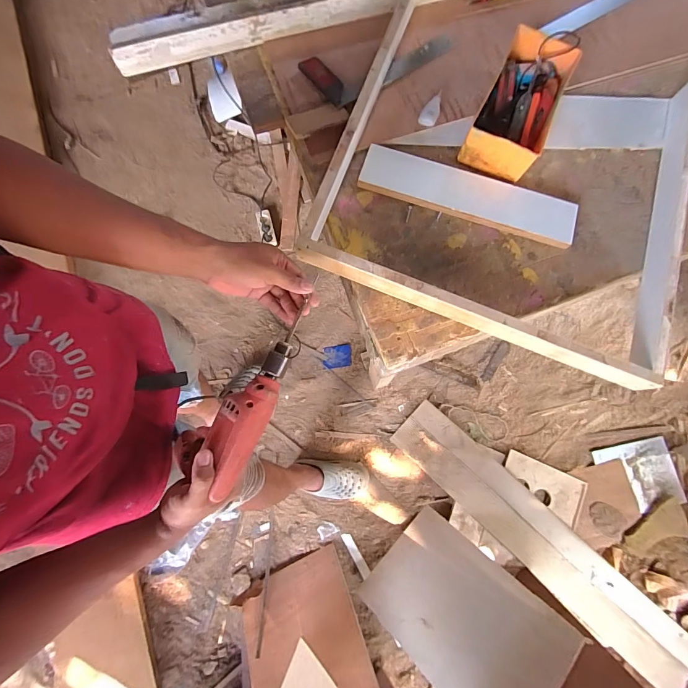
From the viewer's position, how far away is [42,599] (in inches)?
15.22

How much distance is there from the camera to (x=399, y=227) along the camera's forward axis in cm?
61.5

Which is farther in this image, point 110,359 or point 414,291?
point 414,291

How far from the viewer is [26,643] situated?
0.365m

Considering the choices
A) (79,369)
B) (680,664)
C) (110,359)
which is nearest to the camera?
(79,369)

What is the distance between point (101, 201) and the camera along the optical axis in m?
0.390

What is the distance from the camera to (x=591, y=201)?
63.9cm

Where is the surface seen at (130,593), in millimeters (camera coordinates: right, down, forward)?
(-677, 793, 1155)

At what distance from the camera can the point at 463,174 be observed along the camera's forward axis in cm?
62.9

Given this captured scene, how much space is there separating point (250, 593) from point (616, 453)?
4.431ft

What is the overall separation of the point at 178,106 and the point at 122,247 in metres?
1.612

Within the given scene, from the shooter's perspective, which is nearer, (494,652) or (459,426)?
(494,652)

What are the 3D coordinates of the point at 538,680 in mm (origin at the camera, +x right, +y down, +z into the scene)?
(458, 794, 834)

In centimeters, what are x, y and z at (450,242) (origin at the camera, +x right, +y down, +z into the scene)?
(18.4, -17.6, 61.3)

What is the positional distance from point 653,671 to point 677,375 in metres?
0.977

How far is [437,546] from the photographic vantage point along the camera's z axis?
112.8 centimetres

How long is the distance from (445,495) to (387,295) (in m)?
0.924

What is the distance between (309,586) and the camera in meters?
1.138

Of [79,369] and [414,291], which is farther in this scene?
[414,291]

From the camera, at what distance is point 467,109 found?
2.205ft

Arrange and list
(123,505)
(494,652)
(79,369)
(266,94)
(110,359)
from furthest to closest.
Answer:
(494,652)
(266,94)
(123,505)
(110,359)
(79,369)

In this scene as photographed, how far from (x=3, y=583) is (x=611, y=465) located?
1582 mm

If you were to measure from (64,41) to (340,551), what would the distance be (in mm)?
2431
